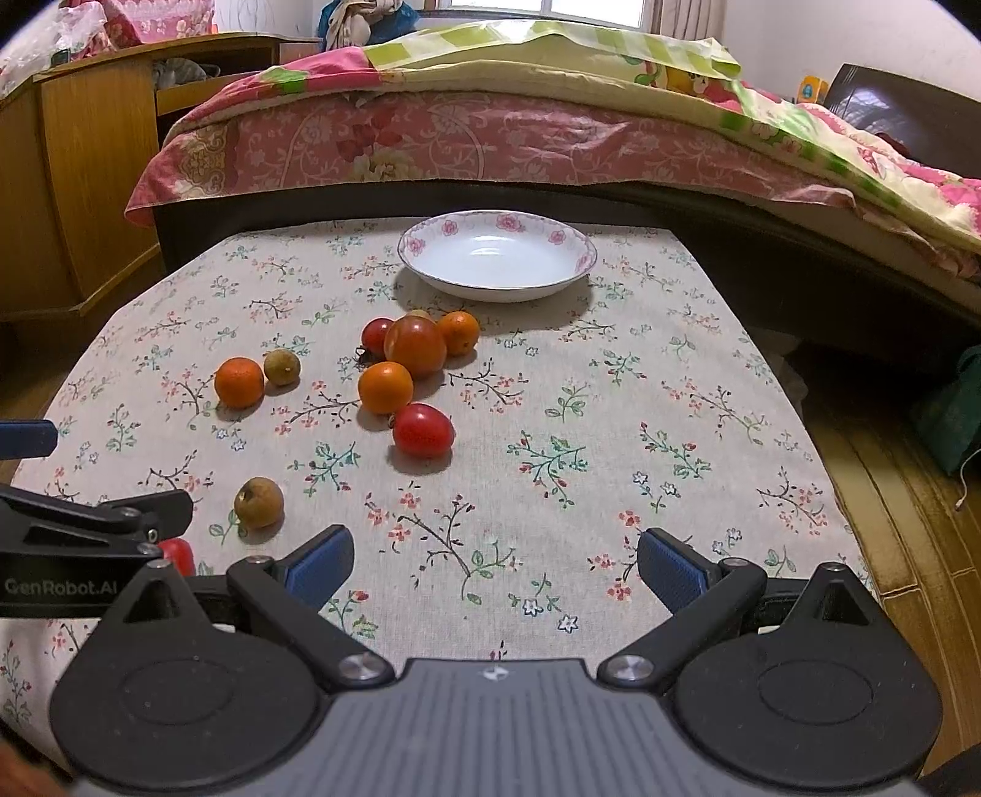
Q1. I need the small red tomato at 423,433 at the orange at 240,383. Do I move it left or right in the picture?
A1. left

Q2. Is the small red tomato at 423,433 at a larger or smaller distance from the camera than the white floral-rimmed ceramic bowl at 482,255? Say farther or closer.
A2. closer

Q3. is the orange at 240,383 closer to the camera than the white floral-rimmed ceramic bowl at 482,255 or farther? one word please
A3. closer

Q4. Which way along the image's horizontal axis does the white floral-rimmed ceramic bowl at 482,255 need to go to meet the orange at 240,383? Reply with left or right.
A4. left

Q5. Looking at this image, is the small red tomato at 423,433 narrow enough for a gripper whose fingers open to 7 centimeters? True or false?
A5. true

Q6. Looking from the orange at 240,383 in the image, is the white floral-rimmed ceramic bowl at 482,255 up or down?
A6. up

